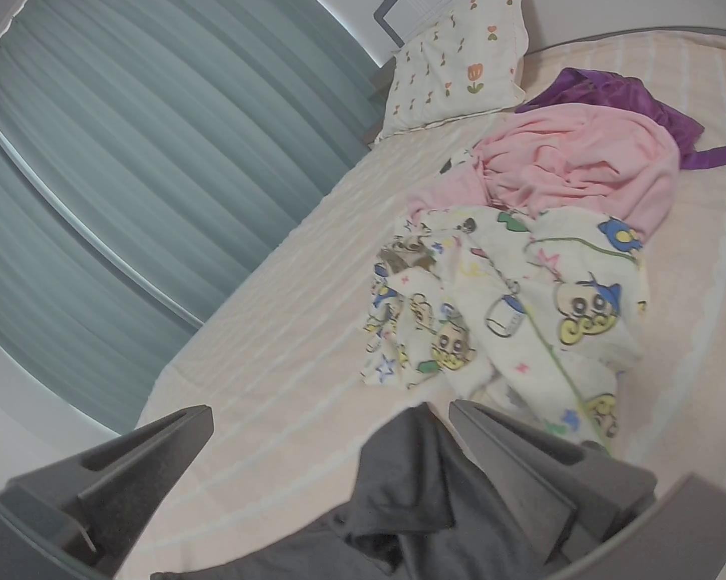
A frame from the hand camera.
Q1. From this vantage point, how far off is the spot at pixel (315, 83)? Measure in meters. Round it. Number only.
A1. 1.11

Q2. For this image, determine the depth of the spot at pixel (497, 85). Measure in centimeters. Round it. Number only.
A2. 46

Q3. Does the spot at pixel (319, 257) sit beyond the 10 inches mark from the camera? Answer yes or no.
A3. yes

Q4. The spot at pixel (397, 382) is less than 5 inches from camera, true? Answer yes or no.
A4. no

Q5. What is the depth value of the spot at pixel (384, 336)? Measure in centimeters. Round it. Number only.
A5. 29

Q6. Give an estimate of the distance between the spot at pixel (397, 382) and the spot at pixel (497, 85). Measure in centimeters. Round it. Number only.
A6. 64

